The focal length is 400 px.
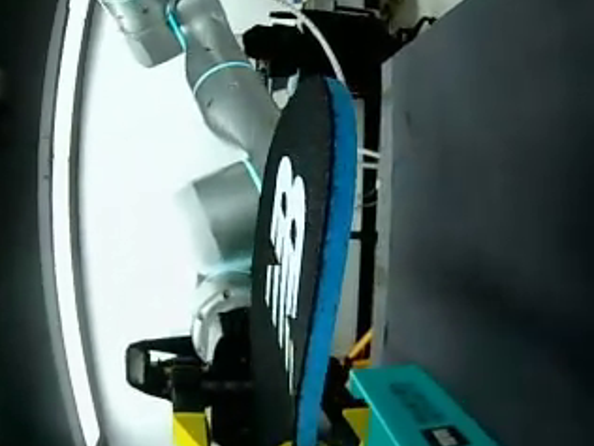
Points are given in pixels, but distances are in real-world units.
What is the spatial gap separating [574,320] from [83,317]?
11.573 feet

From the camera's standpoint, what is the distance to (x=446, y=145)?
0.642m

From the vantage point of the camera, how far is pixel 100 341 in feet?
10.046

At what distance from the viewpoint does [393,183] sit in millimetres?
882

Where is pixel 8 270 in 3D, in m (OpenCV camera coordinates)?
(-2.350, 0.268, 2.606)

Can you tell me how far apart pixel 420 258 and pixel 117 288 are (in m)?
2.923

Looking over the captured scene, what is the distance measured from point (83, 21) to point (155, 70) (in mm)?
846

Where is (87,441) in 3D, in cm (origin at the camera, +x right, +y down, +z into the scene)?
(-180.8, 174.7, 264.0)

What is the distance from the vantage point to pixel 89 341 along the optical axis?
3.055m

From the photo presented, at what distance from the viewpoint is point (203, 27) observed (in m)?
0.566

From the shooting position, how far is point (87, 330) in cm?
305.0

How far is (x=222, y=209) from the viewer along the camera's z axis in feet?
1.325

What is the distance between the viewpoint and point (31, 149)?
2639 mm

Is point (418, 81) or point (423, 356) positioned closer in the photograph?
point (423, 356)

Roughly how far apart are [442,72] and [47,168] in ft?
9.460

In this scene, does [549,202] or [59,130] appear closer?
[549,202]

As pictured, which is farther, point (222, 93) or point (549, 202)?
point (222, 93)
